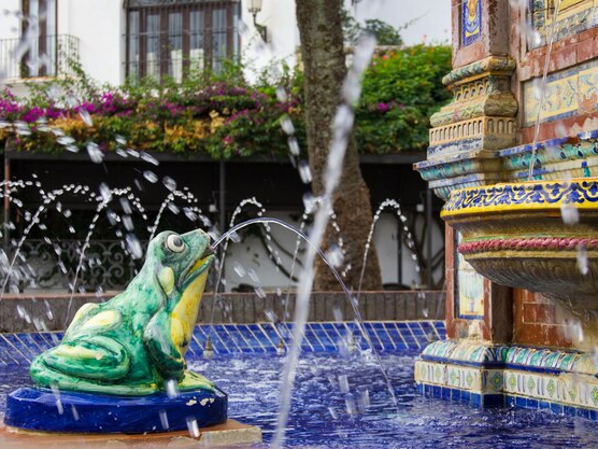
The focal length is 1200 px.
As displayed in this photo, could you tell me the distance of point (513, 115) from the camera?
6.91m

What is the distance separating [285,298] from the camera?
10540 mm

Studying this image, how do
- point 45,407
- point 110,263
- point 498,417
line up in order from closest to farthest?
1. point 45,407
2. point 498,417
3. point 110,263

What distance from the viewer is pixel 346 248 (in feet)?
43.8

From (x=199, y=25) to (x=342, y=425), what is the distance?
65.1 feet

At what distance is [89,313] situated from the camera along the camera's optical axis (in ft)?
16.6

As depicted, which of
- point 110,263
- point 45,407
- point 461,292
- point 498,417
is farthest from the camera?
point 110,263

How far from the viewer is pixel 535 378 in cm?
655

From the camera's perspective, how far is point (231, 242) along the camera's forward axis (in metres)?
20.1

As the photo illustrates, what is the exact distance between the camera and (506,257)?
5.80 meters

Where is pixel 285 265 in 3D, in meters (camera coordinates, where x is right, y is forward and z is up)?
(-0.23, 20.16, -0.69)

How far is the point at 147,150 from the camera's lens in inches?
685

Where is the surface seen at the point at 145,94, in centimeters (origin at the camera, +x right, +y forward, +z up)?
(-237, 1859, 201)

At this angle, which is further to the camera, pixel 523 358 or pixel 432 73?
pixel 432 73

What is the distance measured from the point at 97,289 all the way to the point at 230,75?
4.04 meters

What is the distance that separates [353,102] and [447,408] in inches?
408

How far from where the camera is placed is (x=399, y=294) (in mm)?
10885

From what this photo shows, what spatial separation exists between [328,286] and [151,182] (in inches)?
240

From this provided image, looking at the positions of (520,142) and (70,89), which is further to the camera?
(70,89)

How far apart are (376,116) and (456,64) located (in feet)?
35.2

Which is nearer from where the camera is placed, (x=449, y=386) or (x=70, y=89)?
(x=449, y=386)

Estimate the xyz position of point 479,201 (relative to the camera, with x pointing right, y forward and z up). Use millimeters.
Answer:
(875, 5834, 110)

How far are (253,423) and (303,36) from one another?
8.03 m
